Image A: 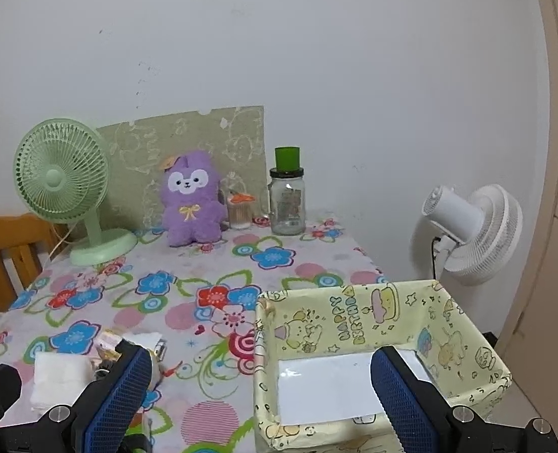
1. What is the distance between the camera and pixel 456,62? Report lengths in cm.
roughly 71.3 centimetres
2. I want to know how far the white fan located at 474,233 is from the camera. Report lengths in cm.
roughly 67.9 centimetres
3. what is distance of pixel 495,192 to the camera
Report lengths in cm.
roughly 66.5 centimetres
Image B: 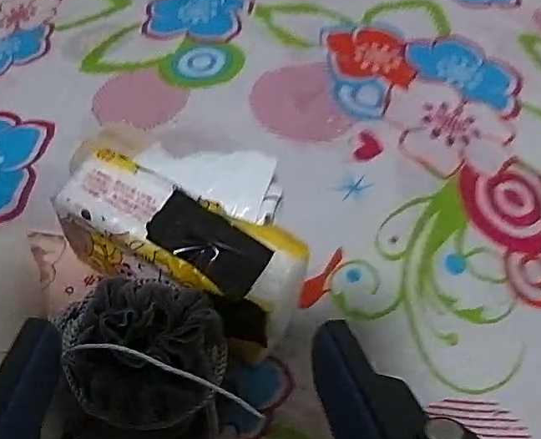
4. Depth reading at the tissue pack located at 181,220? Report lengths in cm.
roughly 13.8 centimetres
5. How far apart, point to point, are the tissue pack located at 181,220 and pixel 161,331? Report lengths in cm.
roughly 3.3 centimetres
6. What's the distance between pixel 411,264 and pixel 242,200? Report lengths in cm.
roughly 7.0 centimetres
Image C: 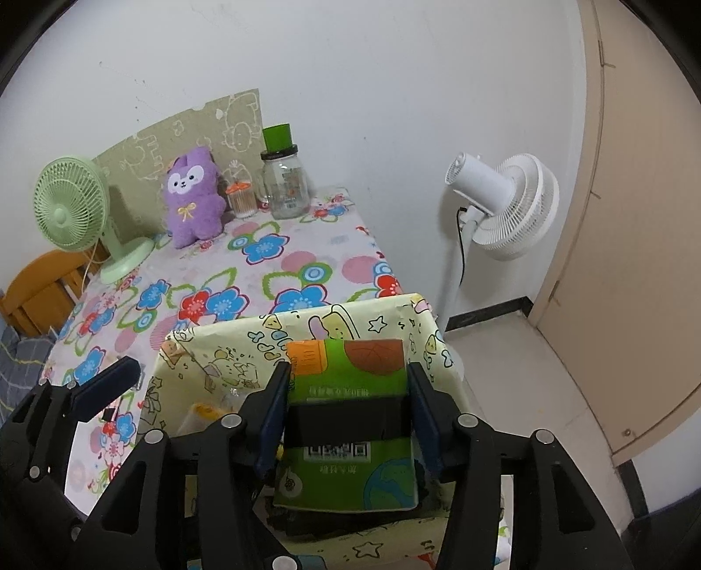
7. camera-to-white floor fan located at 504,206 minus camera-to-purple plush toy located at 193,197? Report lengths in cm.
roughly 6.9 centimetres
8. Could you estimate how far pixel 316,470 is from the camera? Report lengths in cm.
roughly 8.4 centimetres
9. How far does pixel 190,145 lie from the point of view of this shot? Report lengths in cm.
roughly 46.8 centimetres
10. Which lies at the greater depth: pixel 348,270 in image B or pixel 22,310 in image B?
pixel 348,270 in image B
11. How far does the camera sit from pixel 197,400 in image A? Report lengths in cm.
roughly 27.6 centimetres
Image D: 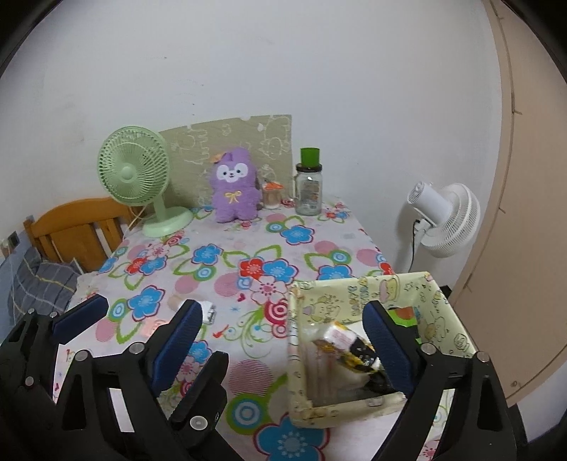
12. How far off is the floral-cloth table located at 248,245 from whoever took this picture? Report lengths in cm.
roughly 50.0 centimetres
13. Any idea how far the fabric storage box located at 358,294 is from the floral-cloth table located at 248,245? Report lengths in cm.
roughly 30.3 centimetres
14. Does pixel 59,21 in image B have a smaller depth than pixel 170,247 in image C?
yes
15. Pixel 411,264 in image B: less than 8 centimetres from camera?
no
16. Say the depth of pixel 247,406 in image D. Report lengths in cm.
roughly 20.8 centimetres
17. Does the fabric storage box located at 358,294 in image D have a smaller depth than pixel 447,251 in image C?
yes
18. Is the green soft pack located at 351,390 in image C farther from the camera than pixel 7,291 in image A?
no
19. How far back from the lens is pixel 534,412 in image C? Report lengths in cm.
roughly 82.4 centimetres
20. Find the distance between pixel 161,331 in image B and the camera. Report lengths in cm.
roughly 12.0 centimetres
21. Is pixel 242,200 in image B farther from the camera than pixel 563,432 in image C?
no
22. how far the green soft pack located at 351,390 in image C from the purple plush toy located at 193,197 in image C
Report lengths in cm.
roughly 52.8 centimetres
